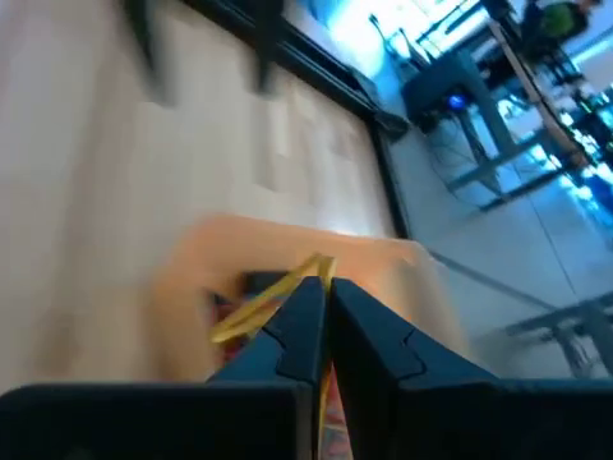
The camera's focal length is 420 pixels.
Prompt: how far away is the surface at column 82, row 377 from the camera in this shot
Use a full sentence.
Response: Relative to the camera, the surface at column 82, row 377 sits at a depth of 207 mm.

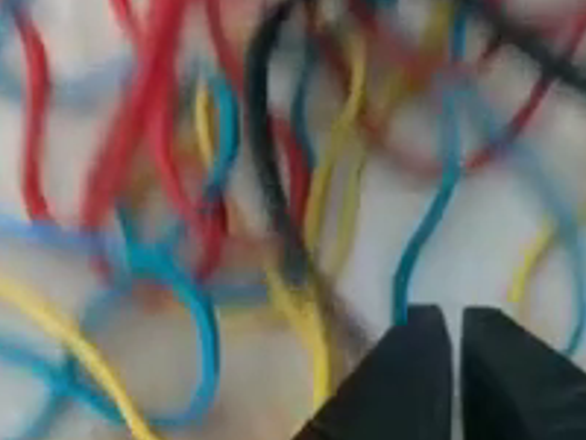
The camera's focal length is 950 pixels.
Prompt: how far away is the surface at column 136, row 318 from the camera in this shot
Use a full sentence.
Response: Relative to the camera, the surface at column 136, row 318 sits at a depth of 156 mm.

